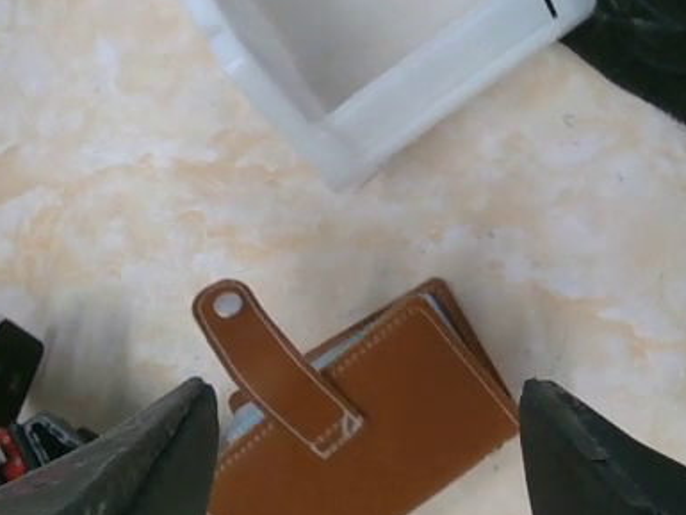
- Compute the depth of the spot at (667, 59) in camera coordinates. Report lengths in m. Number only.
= 0.266
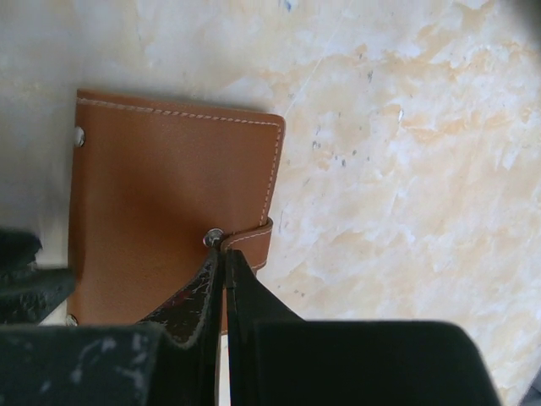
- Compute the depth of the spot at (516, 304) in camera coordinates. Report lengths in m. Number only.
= 0.330
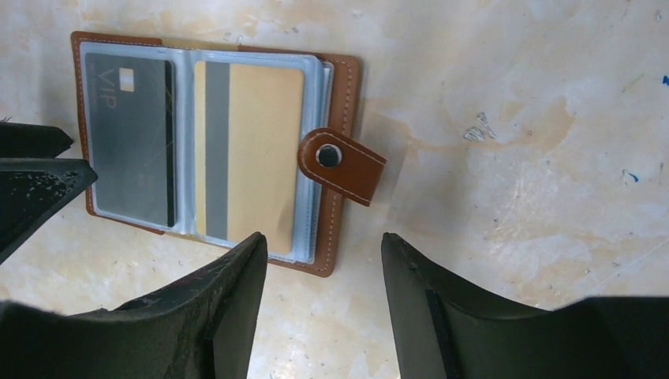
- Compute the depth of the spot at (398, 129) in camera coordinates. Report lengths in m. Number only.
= 0.148
